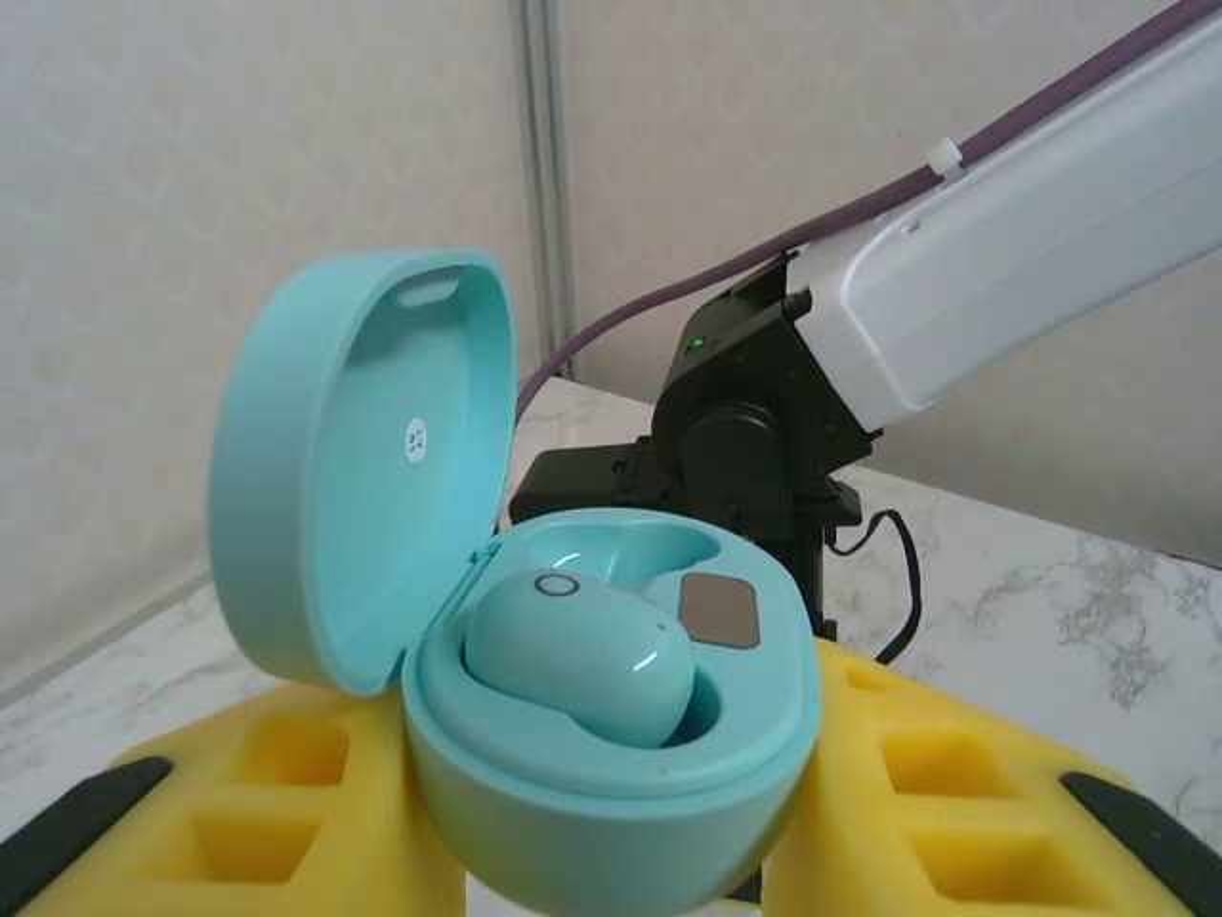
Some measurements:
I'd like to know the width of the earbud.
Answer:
Approximately 0.5 inches.
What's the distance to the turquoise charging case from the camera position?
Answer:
Approximately 3.0 inches.
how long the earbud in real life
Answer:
Approximately 0.8 inches.
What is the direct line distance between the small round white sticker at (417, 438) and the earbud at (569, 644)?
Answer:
Approximately 1.4 inches.
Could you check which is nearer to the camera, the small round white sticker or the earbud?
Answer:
The earbud.
